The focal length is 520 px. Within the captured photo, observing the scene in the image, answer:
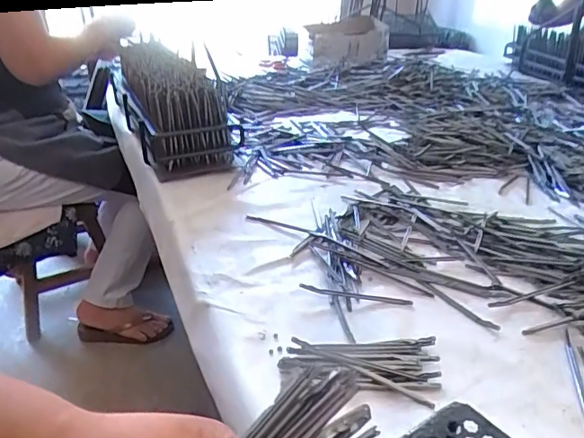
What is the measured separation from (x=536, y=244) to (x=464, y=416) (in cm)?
42.1

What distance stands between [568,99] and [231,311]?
1.070 meters

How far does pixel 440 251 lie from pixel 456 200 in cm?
16.1

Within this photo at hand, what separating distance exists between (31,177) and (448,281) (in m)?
0.861

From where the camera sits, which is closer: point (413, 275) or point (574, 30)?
point (413, 275)

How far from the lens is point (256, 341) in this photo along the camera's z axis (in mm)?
505

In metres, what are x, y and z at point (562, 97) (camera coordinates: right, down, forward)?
(0.655, -0.294, 1.247)

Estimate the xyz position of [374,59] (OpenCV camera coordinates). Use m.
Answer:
(0.194, -0.376, 1.215)

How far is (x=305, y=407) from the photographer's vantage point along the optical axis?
0.249m

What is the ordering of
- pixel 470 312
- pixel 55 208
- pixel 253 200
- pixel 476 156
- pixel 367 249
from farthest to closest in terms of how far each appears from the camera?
1. pixel 55 208
2. pixel 476 156
3. pixel 253 200
4. pixel 367 249
5. pixel 470 312

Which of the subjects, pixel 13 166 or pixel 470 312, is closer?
pixel 470 312

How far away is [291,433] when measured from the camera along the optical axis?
0.248 meters

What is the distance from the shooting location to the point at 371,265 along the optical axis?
1.988ft

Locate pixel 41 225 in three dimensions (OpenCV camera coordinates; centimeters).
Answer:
(-53.0, 1.4, 109.2)

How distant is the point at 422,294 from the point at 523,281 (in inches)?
4.75

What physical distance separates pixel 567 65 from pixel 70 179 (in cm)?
124.4

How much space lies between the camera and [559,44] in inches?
57.73

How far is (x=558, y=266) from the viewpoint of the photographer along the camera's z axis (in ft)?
1.951

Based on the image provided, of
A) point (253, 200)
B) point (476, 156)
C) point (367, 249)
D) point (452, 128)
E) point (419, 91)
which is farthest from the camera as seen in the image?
point (419, 91)

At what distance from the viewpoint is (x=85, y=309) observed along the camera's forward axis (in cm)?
121.2

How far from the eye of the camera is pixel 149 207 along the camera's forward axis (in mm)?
808

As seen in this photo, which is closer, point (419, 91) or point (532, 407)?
point (532, 407)

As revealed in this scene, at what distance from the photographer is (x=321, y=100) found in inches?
47.64
